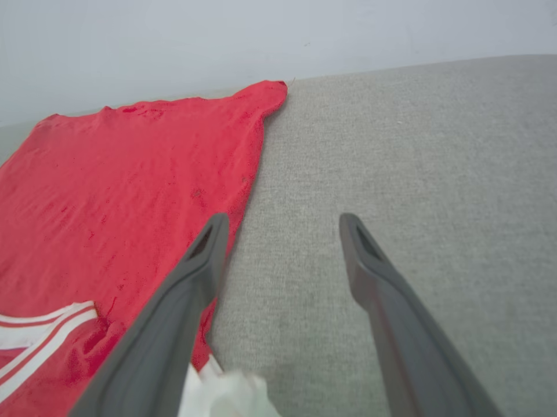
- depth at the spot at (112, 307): 0.181m
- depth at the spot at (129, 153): 0.291m
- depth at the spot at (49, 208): 0.258m
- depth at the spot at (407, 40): 0.433m
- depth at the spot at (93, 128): 0.347m
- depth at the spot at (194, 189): 0.233m
